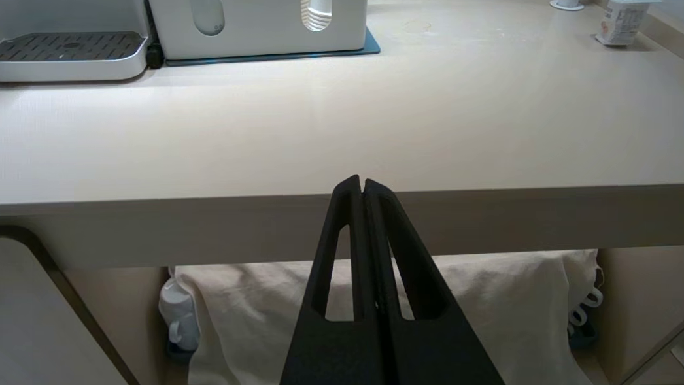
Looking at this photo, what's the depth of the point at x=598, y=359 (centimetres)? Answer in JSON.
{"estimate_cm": 79.8}

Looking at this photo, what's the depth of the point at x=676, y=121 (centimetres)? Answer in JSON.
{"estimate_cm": 49.9}

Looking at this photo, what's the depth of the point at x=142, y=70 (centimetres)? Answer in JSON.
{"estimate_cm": 54.0}

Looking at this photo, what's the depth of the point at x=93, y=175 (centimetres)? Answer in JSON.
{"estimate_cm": 39.0}

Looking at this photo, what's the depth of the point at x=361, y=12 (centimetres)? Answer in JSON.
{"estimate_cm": 57.8}

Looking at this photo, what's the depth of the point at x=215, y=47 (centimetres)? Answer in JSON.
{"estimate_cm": 57.0}

